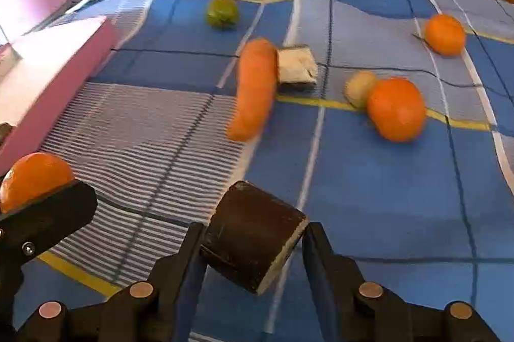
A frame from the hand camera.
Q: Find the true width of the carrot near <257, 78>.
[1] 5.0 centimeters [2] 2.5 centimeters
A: [2]
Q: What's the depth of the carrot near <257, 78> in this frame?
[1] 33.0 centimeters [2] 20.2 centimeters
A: [2]
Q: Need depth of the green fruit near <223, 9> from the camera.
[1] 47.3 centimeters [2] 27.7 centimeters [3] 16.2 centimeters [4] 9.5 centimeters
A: [2]
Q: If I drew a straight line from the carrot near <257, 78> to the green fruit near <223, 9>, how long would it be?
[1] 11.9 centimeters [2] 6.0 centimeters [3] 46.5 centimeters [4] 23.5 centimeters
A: [1]
